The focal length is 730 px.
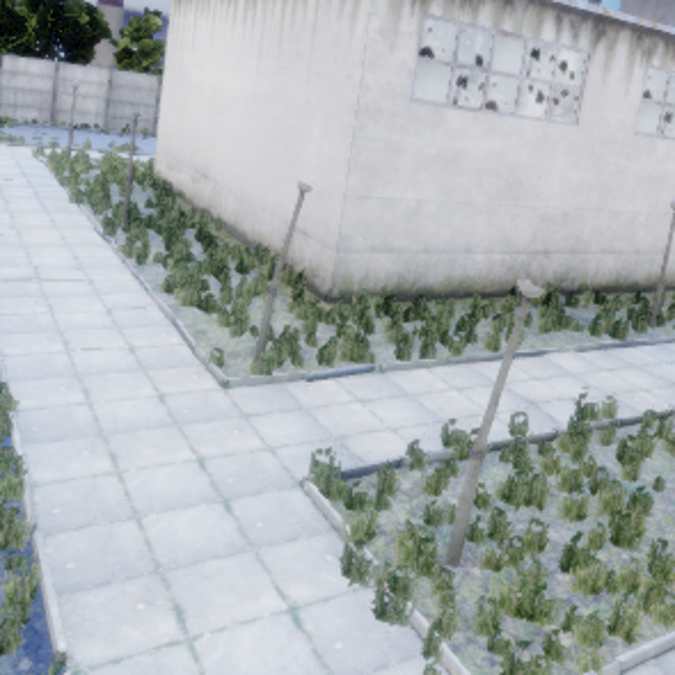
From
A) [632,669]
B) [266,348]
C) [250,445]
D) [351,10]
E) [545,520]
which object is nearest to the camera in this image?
[632,669]

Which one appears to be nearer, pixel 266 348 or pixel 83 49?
pixel 266 348

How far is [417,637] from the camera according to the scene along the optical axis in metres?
7.77

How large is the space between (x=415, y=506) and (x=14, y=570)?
14.7ft

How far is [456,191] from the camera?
704 inches

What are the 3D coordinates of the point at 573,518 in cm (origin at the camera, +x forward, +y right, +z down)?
(991, 310, 229)

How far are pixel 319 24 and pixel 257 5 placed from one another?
4391 millimetres

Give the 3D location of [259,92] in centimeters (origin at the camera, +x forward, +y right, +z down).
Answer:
(2061, -226, -710)

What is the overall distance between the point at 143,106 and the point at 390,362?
36628 mm

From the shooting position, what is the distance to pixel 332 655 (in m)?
7.46

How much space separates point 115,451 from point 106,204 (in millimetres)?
15148

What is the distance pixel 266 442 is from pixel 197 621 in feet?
11.5

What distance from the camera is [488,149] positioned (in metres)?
17.9

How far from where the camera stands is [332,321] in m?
16.1

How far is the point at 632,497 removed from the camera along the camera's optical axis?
10152 millimetres

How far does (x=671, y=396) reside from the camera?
14437 mm

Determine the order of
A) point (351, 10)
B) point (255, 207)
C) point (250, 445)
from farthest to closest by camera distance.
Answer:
1. point (255, 207)
2. point (351, 10)
3. point (250, 445)

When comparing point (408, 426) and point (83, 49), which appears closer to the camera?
point (408, 426)

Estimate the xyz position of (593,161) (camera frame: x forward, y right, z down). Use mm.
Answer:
(19718, 7304, -4995)

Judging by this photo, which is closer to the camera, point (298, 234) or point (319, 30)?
point (319, 30)

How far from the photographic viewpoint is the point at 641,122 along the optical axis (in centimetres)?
2755

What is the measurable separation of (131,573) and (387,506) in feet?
10.1

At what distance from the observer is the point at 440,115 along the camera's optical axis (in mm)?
16861
